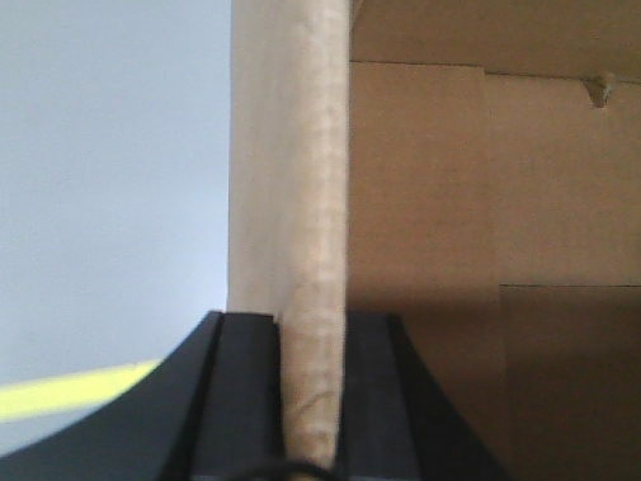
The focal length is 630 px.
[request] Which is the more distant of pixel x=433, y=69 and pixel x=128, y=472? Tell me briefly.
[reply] Pixel x=433, y=69 sits farther back.
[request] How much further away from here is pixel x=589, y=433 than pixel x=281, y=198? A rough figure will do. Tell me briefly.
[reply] Pixel x=589, y=433 is farther by 24 cm.
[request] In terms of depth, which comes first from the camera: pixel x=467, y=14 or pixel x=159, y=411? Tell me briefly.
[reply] Should be pixel x=159, y=411.
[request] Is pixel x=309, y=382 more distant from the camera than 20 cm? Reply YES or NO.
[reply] NO
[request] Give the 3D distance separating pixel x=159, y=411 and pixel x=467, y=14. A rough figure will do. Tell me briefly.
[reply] It's about 28 cm.
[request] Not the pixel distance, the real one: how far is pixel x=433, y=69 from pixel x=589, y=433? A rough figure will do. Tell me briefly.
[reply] approx 21 cm
